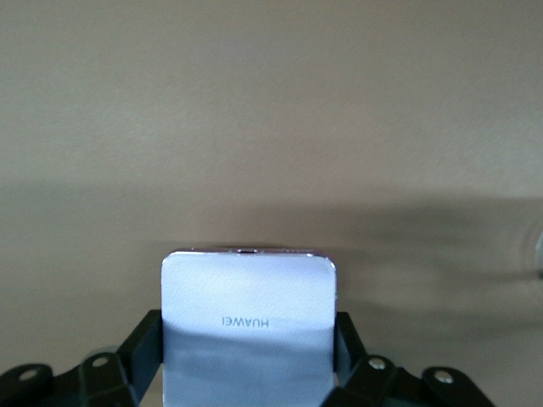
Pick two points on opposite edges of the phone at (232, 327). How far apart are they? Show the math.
Physical span ≈ 7.3 cm
Endpoints: (163, 327), (333, 327)
Span in the image = 333 - 163 = 170 px
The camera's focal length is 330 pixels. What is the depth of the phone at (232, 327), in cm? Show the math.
Depth = focal length × physical span / span in the image = 330 × 7.3 / 170 = 14.2 cm
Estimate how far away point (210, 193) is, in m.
0.175
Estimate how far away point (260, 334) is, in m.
0.138
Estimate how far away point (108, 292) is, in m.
0.182
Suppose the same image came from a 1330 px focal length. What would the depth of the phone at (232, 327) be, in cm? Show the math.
Depth = focal length × physical span / span in the image = 1330 × 7.3 / 170 = 57.1 cm
